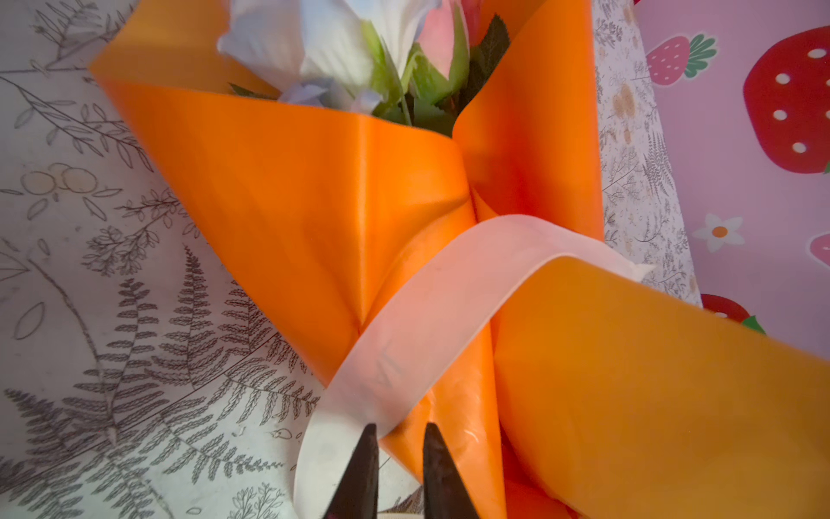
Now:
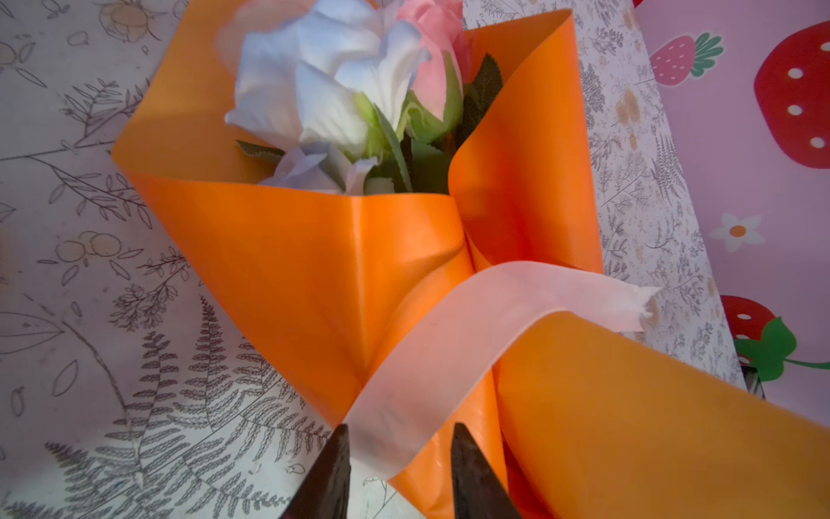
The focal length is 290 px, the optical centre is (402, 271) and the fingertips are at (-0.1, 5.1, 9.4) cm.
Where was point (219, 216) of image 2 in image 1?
[209, 134]
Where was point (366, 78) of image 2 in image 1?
[375, 8]
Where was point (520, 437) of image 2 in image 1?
[513, 405]
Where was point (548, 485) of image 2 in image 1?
[540, 455]
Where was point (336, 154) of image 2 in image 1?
[338, 90]
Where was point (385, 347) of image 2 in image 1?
[384, 295]
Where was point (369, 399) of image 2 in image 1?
[366, 348]
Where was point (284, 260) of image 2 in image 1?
[280, 188]
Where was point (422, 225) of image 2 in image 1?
[428, 167]
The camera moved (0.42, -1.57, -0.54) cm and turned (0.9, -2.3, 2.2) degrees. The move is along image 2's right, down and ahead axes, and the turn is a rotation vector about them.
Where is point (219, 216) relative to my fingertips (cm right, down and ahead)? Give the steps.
Match in image 1: (209, 134)
Lens distortion: small
Without the rotation = (209, 134) rotated by (-0.9, 2.3, -2.2) degrees = (222, 150)
Parallax in y = 150 − 216 = -66 px
Pixels from centre = 150 − 271 = -121 px
Depth = (focal length × move down − pixels from centre × move ahead) ÷ parallax = (290 × (-1.57) − (-121) × (-0.54)) ÷ (-66) = (-455.3 − 65.34) ÷ (-66) = -520.64 ÷ (-66) = 7.9 cm
Right of the camera = (x − centre x) × depth ÷ focal length = (219 − 402) × 7.9 ÷ 290 = -5.0 cm
Down from the camera = (y − centre y) × depth ÷ focal length = (216 − 271) × 7.9 ÷ 290 = -1.5 cm
Offset = (right, down, depth) − fingertips = (-5.0, -1.5, 7.9) − (-0.1, 5.1, 9.4) = (-4.9, -6.6, -1.5) cm
Would closing now pinch that exact spot? no
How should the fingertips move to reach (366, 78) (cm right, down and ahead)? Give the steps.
Match in image 1: (375, 8)
Lens distortion: small
Without the rotation = (375, 8) rotated by (-0.9, 2.3, -2.2) degrees = (377, 18)
Parallax in y = 18 − 78 = -60 px
Pixels from centre = 18 − 271 = -253 px
Depth = (focal length × move down − pixels from centre × move ahead) ÷ parallax = (290 × (-1.57) − (-253) × (-0.54)) ÷ (-60) = (-455.3 − 136.62) ÷ (-60) = -591.92 ÷ (-60) = 9.9 cm
Right of the camera ≈ -1.2 cm
Down from the camera ≈ -6.2 cm
Offset = (right, down, depth) − fingertips = (-1.2, -6.2, 9.9) − (-0.1, 5.1, 9.4) = (-1.1, -11.3, 0.5) cm
Would closing now pinch that exact spot? no
